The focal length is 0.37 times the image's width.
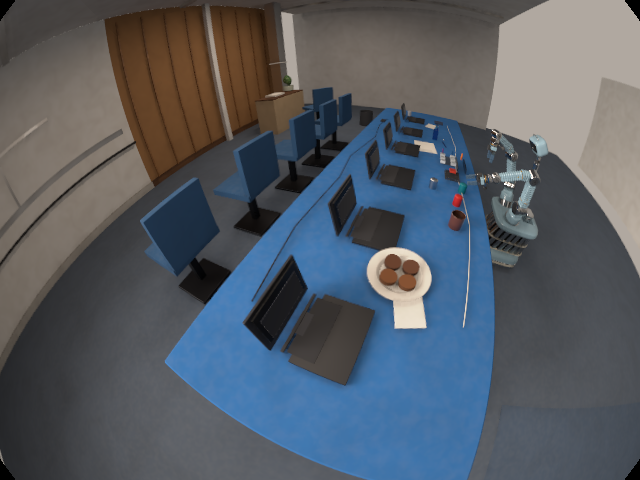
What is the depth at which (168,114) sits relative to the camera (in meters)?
3.341

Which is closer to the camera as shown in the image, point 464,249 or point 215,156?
point 464,249

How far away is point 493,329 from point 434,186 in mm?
1061

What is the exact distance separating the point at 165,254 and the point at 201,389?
0.931 m

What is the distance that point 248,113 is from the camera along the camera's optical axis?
5.323m

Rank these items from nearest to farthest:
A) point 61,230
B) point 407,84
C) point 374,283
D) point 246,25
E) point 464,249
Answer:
point 374,283
point 464,249
point 61,230
point 246,25
point 407,84

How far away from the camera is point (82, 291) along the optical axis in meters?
1.849

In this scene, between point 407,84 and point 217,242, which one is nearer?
point 217,242

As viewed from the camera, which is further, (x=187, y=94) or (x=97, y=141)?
(x=187, y=94)

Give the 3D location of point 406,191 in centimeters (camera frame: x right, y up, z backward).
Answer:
(59.0, 33.1, -149.8)

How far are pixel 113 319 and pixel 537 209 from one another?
565.7cm

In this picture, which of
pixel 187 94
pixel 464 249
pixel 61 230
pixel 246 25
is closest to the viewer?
pixel 464 249

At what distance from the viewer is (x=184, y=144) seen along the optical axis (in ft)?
12.966

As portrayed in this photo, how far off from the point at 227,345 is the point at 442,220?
1302mm

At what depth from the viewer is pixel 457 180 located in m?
1.563

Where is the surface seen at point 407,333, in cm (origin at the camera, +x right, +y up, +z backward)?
(33.6, -35.9, -80.6)

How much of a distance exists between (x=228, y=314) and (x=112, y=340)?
179.6 centimetres

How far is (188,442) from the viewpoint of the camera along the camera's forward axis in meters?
0.957

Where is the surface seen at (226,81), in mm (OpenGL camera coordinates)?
(-2174, 3685, -4261)

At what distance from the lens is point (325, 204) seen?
1.430 meters

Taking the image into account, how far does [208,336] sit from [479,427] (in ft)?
3.615

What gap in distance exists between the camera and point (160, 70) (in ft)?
9.018

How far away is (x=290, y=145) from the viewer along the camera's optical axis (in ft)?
9.026
